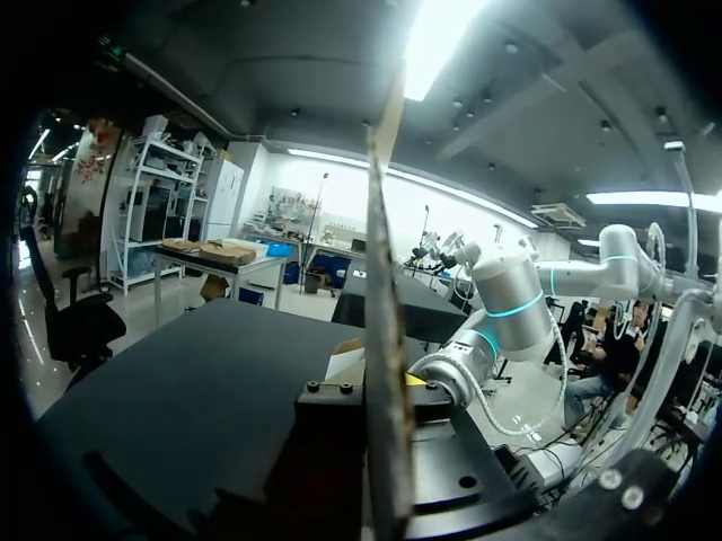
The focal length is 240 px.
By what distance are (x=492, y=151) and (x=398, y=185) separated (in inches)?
81.85

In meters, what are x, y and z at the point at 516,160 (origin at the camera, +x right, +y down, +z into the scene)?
(2.660, -2.179, 3.364)

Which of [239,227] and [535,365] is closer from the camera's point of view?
[535,365]

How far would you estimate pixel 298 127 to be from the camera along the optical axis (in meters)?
3.832

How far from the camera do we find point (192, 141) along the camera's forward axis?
2159 millimetres

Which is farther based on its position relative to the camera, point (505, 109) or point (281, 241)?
point (281, 241)

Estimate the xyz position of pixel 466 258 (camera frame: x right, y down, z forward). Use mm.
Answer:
(604, -129, 1418)

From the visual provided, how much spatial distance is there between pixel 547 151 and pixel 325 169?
4.239 m

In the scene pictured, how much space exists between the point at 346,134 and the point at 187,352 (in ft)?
15.325

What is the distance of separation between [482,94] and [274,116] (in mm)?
3878

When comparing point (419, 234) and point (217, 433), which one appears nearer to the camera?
point (217, 433)

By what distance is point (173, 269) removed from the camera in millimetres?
2403

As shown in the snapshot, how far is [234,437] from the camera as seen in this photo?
0.743ft

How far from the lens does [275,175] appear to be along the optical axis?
4.368 metres

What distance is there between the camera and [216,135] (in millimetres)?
3219

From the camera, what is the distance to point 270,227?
433.6 centimetres

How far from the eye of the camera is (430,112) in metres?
2.903
